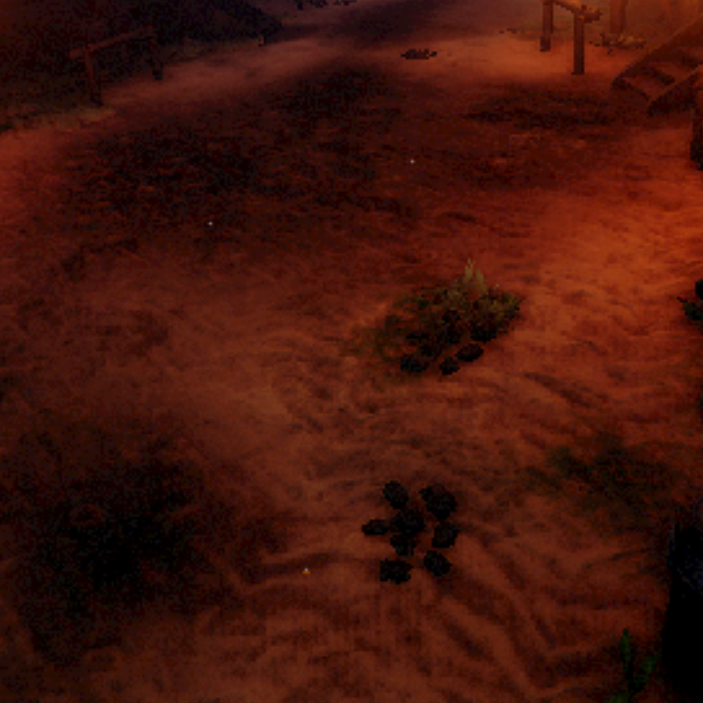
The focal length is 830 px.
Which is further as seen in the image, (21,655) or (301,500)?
(301,500)

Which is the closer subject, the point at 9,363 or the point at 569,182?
the point at 9,363

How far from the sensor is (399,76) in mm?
12021

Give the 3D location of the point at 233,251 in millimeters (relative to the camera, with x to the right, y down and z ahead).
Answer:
(-1064, -929, 7318)

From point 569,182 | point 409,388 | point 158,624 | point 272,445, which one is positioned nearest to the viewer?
point 158,624

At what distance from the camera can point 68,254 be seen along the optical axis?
755cm

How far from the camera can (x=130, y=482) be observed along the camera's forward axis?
15.9 ft

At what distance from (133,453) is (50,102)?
8817mm

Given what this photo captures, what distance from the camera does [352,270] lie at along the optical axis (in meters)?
6.88

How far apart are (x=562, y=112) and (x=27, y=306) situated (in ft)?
22.0

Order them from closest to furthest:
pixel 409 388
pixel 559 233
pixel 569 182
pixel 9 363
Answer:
pixel 409 388
pixel 9 363
pixel 559 233
pixel 569 182

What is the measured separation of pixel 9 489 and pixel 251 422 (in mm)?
1459

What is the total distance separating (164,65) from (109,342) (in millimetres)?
9322

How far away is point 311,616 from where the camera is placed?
4004mm

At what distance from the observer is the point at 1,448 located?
5.15 metres

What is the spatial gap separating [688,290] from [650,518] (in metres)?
2.45

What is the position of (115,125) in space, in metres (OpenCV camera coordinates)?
(-3.31, -3.20, 11.06)

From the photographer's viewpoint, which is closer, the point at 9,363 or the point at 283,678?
the point at 283,678

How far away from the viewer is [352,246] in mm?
7241

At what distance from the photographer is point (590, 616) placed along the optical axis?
389 centimetres

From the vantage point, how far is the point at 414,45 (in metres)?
13.7

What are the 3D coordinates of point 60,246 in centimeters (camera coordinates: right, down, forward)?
(-279, -103, 771)

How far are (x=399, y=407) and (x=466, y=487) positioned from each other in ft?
2.63
